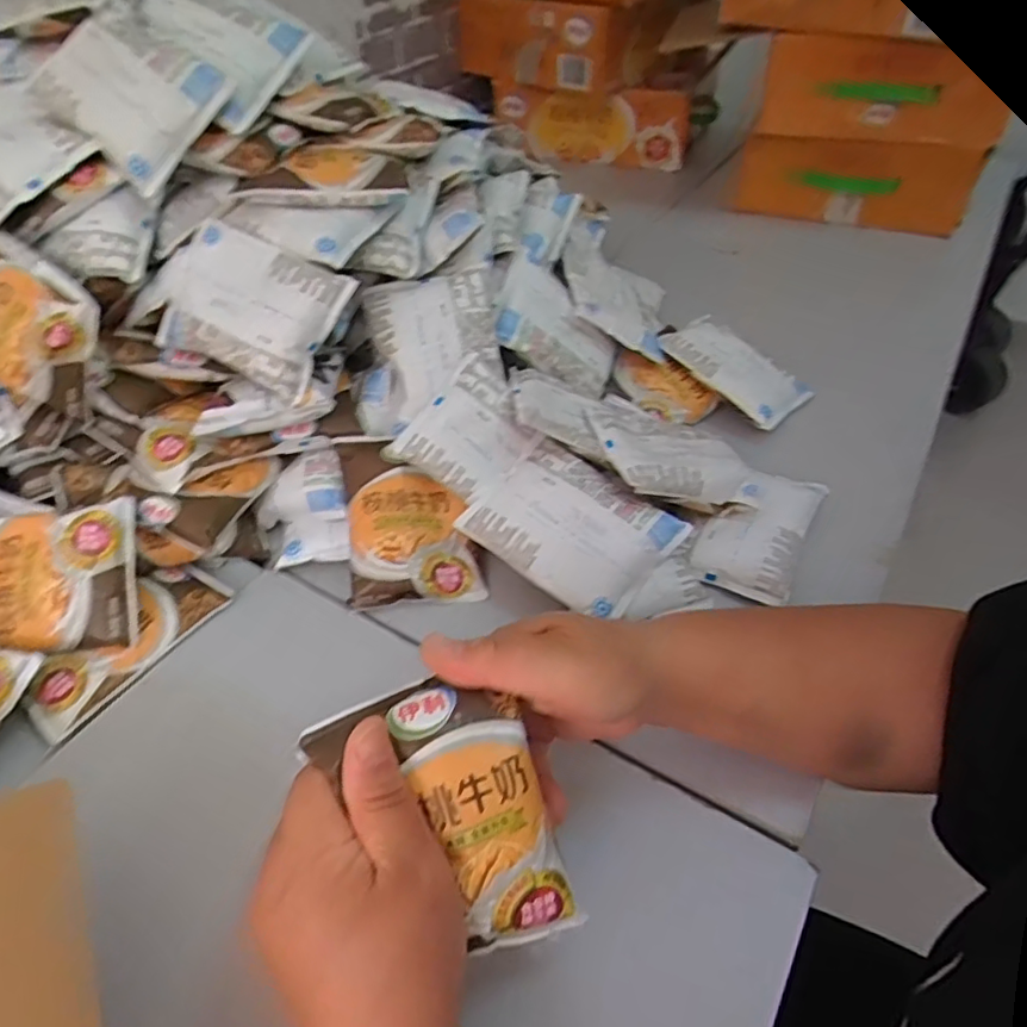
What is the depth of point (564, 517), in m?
0.472
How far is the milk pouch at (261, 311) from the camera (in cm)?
48.8
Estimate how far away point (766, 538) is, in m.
0.503
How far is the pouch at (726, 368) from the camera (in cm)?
63.4
